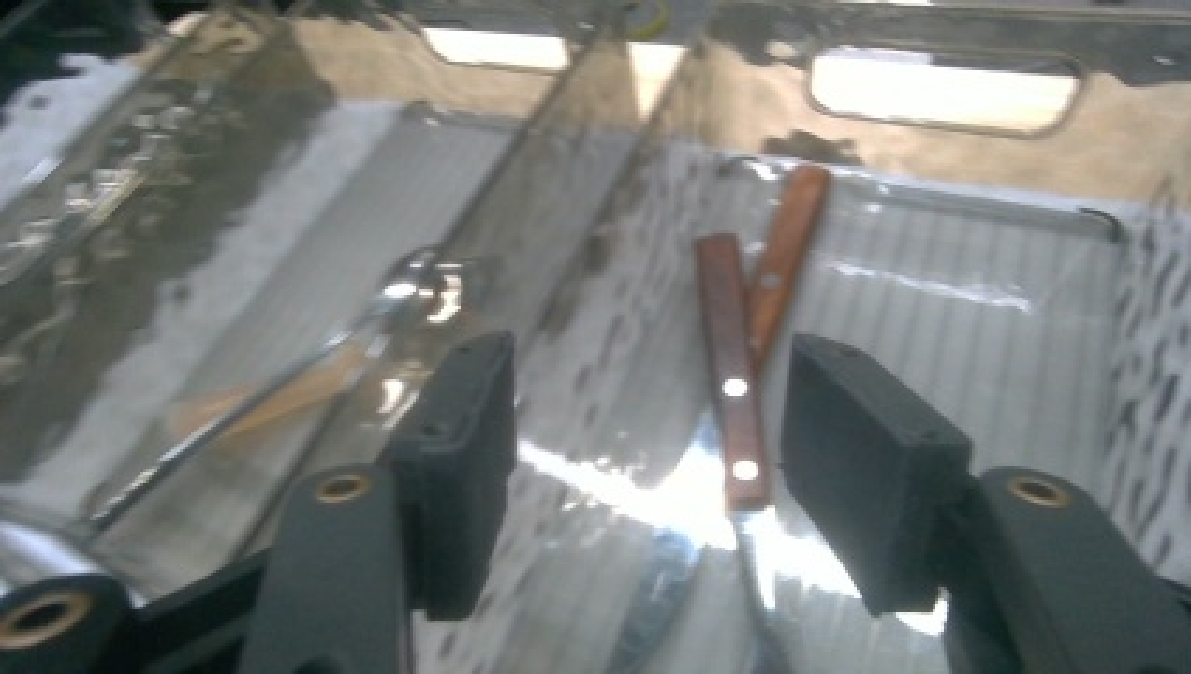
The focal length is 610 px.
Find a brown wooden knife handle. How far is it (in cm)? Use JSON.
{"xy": [717, 248], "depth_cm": 22.4}
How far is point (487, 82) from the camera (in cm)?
31.2
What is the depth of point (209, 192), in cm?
26.7
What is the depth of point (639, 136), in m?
0.19
